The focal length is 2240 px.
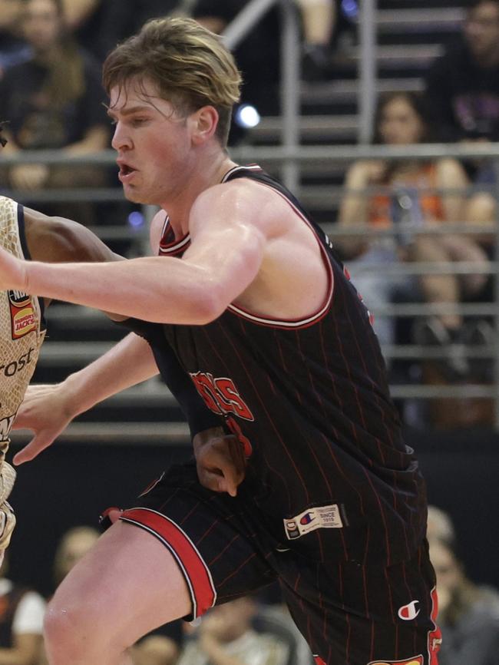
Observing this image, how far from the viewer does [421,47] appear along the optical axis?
14.6 meters

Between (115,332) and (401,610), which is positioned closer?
(401,610)

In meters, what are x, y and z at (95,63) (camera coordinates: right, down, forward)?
(-0.85, -1.49, 12.39)

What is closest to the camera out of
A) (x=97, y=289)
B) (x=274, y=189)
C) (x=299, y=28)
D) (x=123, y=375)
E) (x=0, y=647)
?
(x=97, y=289)

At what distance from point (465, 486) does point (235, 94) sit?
526 centimetres

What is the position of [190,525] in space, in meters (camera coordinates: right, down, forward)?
(-0.15, 0.48, 5.54)

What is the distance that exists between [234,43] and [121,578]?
7.17 m

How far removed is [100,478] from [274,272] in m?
5.88

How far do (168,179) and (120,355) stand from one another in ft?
3.57

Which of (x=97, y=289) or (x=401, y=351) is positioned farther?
(x=401, y=351)

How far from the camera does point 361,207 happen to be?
11.4 metres

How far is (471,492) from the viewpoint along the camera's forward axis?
10266 millimetres

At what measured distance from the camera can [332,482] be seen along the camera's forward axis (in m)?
5.41

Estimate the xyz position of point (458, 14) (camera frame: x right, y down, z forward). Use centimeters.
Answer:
(134, -204, 1434)

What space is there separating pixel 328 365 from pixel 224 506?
2.11 ft

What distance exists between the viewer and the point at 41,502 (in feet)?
34.8

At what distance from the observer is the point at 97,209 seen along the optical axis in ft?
40.3

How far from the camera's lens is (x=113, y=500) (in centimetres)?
1054

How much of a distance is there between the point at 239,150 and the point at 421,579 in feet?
16.2

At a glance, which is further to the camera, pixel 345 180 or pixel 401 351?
pixel 345 180

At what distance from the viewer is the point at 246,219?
15.0 ft

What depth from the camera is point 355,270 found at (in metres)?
10.7

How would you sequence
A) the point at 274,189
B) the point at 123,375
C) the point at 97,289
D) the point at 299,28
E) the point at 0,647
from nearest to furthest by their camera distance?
the point at 97,289, the point at 274,189, the point at 123,375, the point at 0,647, the point at 299,28
